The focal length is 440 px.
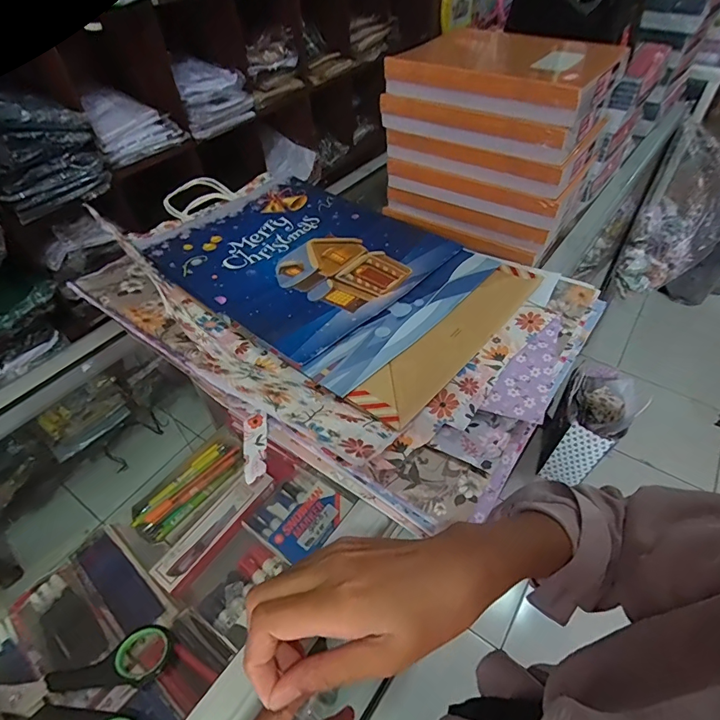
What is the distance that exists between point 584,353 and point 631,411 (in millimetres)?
537

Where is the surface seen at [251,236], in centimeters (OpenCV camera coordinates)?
(-14.0, -15.9, 56.9)

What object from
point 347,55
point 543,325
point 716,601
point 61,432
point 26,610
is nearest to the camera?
point 716,601

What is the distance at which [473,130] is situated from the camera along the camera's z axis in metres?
0.457

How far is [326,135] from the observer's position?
1.617 metres

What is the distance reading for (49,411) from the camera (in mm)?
1240

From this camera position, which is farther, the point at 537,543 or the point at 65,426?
the point at 65,426

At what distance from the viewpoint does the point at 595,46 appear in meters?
0.484

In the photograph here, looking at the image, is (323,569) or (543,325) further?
(543,325)

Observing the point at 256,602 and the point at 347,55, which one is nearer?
the point at 256,602

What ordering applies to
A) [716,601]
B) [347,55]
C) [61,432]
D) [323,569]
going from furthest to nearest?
[347,55] > [61,432] > [716,601] > [323,569]

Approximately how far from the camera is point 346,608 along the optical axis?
208 mm

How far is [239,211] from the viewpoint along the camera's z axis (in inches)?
23.94

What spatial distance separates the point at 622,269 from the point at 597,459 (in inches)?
23.13

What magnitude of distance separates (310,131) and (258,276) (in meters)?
1.249

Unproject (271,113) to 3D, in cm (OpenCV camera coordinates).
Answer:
(-29.1, -81.1, 144.8)

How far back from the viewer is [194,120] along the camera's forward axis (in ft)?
3.853

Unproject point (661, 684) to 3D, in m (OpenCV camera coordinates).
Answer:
(0.182, 0.195, 0.266)

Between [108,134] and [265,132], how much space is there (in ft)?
1.995

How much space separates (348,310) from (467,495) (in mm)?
217

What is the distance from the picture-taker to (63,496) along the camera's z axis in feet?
4.791

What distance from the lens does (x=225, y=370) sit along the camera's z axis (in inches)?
13.90

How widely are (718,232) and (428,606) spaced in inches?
48.44
